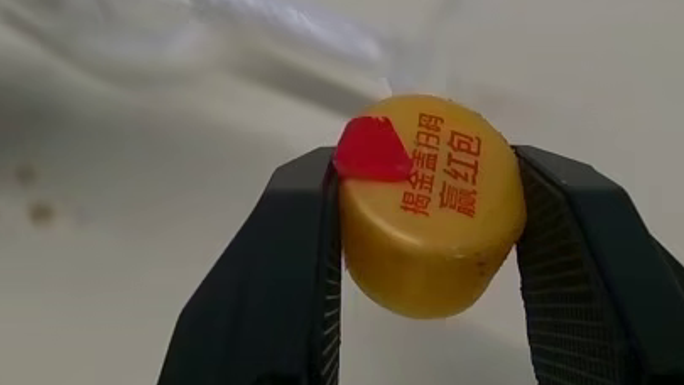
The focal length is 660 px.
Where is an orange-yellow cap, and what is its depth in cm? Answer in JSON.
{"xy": [426, 238], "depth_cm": 8.2}
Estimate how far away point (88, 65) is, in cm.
23.8
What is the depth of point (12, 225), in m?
0.196
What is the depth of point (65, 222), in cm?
19.8
